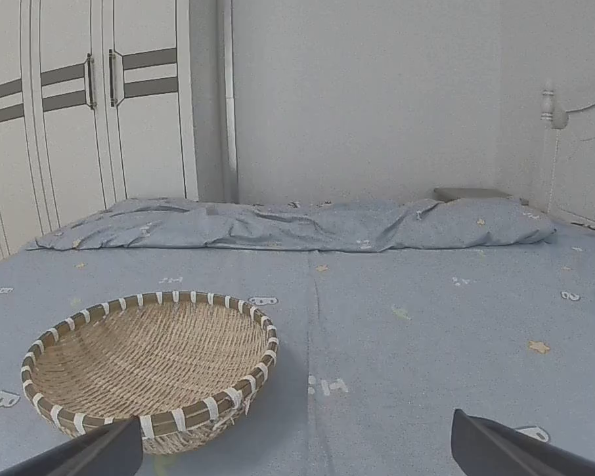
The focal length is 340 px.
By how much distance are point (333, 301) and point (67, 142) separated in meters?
1.413

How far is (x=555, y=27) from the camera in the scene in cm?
113.9

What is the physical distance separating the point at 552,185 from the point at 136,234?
1612mm

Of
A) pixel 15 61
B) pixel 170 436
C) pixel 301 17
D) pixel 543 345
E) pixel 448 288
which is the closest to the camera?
pixel 170 436

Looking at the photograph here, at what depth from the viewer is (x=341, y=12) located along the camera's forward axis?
1.639 meters

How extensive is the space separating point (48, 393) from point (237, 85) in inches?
69.52

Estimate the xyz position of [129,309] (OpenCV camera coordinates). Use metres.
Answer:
(-0.238, 0.099, 0.446)

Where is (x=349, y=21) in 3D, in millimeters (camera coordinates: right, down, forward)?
(277, -1162, 1653)

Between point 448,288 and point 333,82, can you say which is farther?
point 333,82

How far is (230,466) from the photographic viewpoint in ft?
0.894

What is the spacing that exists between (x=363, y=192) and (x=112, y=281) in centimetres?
147.3

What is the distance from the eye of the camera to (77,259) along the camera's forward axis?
32.56 inches

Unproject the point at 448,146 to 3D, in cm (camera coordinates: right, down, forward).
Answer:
(85.7, -52.7, 182.8)

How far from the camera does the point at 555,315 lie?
1.669 feet

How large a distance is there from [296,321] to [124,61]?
1328 mm

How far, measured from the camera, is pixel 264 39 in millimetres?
1684

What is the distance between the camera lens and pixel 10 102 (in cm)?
125.7

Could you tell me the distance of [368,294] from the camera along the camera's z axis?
622mm

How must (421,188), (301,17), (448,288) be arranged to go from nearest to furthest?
(448,288) → (301,17) → (421,188)

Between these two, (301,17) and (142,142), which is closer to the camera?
(142,142)

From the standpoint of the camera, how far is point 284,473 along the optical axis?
0.267 metres

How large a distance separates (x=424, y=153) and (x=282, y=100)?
0.839 m

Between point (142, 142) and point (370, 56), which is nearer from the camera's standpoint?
point (142, 142)
